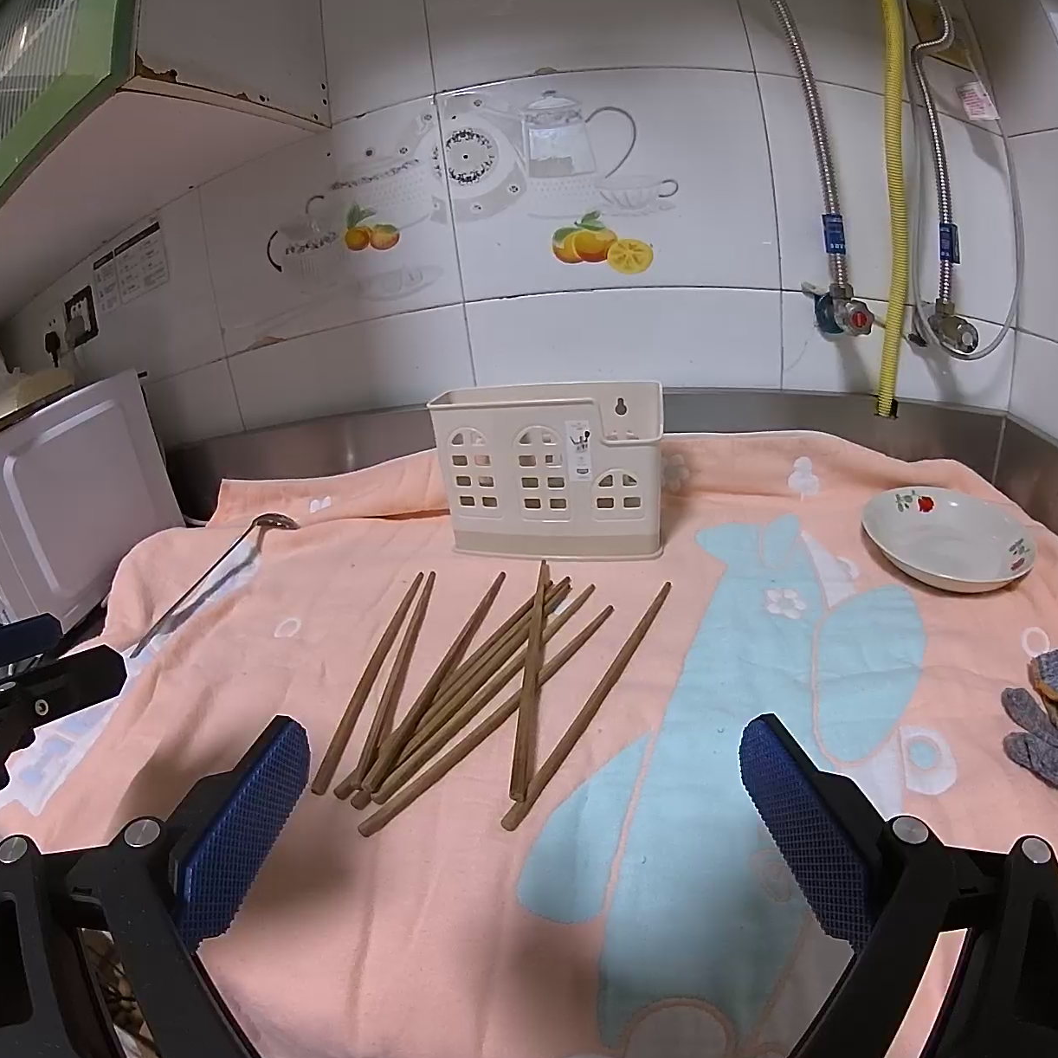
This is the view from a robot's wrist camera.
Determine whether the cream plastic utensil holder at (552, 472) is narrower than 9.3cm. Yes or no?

no

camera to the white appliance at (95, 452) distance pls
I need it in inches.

~18.4in

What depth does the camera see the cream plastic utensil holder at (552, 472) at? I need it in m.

~0.428m

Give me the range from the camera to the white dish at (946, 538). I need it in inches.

~15.5in

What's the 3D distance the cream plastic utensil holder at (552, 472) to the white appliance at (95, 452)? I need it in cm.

~52.8cm

